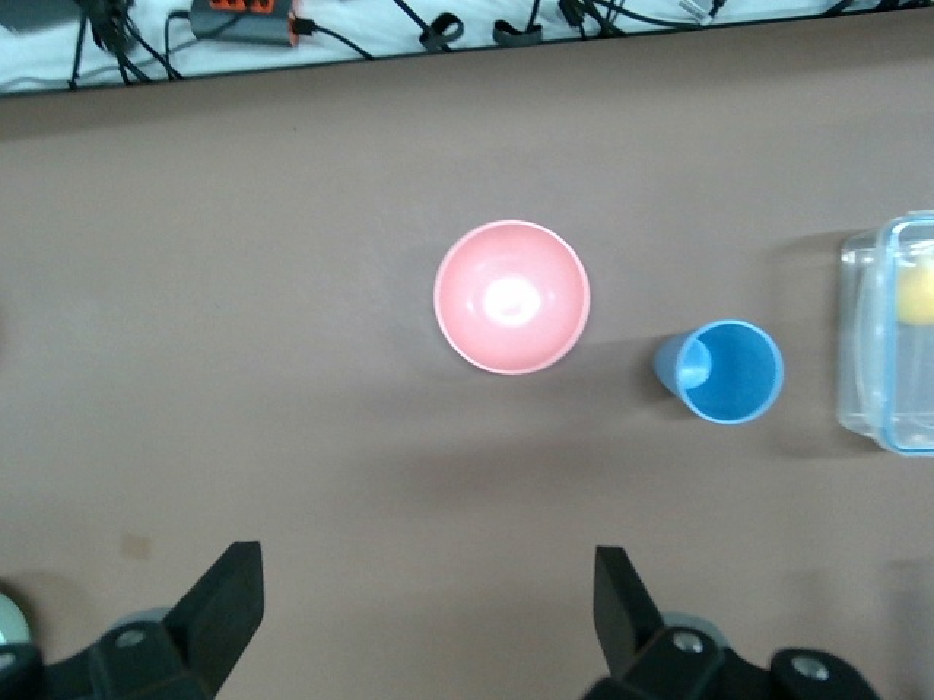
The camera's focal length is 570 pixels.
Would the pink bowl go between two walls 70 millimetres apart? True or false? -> False
